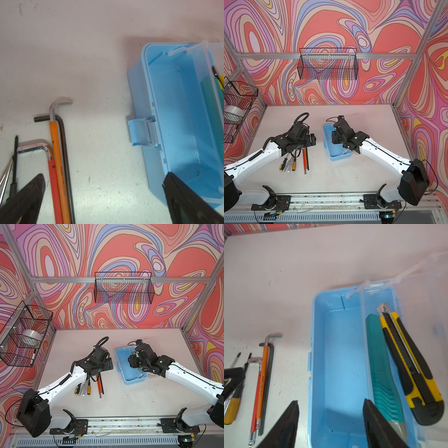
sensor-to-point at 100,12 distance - 27 cm
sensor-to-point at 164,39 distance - 32 cm
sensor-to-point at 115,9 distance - 28 cm
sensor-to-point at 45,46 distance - 22 cm
